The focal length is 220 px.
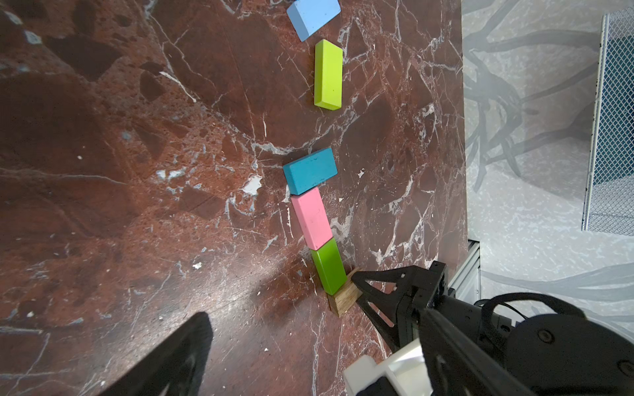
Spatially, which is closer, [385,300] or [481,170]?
[385,300]

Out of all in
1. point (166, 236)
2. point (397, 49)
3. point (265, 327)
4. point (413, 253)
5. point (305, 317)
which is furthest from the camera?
point (413, 253)

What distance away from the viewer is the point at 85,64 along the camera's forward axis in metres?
0.136

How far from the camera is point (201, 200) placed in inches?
7.17

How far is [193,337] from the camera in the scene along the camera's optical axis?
8.3cm

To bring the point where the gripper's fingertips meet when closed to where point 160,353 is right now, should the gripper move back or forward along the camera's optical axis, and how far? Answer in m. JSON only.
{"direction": "back", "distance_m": 0.025}

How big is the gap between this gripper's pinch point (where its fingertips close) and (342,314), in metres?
0.231

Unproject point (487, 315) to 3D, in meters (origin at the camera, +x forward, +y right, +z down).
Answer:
(0.190, 0.148, 0.096)

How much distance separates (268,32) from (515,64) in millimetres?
609

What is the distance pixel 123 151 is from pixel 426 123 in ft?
1.456

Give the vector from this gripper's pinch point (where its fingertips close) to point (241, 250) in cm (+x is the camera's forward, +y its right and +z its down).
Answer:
(11.1, -6.9, -0.4)

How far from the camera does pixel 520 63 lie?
507 mm

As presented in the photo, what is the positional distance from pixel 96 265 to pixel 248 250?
4.06 inches

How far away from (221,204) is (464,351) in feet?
0.595

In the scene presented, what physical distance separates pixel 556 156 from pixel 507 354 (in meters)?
0.604

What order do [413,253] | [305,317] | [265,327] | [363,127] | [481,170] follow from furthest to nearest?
[481,170], [413,253], [363,127], [305,317], [265,327]

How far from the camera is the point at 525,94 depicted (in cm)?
51.6

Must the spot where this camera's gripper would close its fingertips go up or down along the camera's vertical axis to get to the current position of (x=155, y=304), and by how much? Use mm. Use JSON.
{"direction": "down", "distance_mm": 24}

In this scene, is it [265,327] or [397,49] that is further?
[397,49]

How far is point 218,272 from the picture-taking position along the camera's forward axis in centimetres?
19.4

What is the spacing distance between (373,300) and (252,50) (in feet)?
0.872

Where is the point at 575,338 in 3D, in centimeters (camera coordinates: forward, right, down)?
(11.6, 13.6, 7.0)

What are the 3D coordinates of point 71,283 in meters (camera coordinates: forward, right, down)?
(0.138, -0.152, 0.050)

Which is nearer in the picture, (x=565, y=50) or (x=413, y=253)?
(x=413, y=253)

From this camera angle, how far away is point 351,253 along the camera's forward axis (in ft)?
1.002

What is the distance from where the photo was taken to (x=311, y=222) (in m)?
0.238

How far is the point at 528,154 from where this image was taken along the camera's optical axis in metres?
0.541
